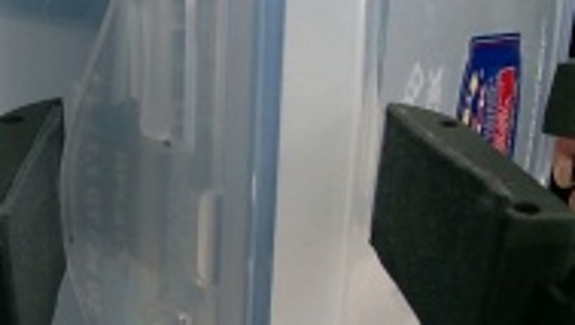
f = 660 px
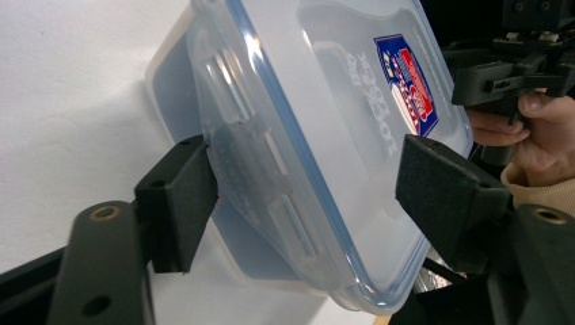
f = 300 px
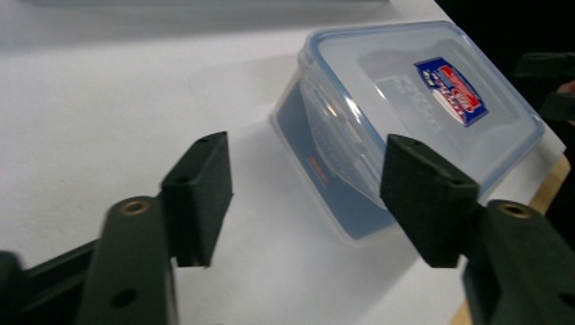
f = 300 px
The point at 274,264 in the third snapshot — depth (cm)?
The depth is 16.0 centimetres.

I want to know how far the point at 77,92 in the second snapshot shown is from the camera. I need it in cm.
Depth: 11.0 centimetres.

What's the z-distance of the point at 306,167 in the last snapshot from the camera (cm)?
It's roughly 19.3 centimetres from the lens.

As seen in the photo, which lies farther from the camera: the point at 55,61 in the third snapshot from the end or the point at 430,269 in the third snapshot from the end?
Farther: the point at 55,61 in the third snapshot from the end

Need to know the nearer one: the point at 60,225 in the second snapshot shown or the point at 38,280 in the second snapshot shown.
The point at 38,280 in the second snapshot shown is closest.

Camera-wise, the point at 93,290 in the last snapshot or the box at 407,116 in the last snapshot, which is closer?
The point at 93,290 in the last snapshot is closer.

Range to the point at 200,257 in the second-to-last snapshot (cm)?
Close to 12.0 centimetres.

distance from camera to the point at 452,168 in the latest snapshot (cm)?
It's about 8.2 centimetres away.

